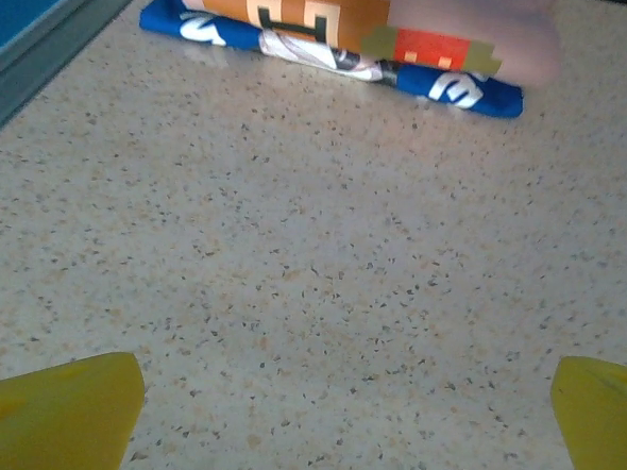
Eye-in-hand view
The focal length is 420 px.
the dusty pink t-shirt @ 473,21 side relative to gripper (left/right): Right
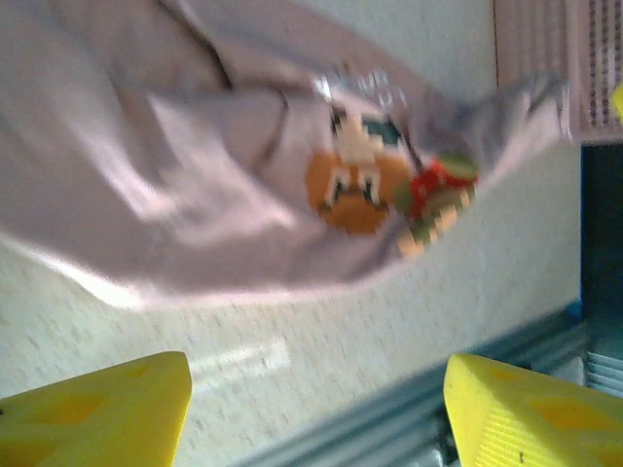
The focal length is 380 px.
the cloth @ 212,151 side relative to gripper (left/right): Left
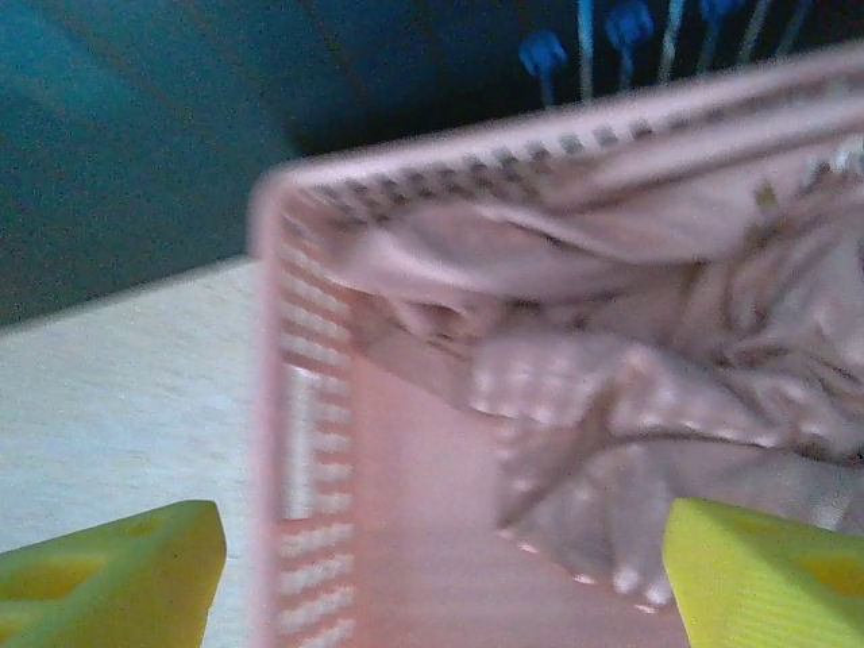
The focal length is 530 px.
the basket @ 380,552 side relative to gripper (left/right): Left
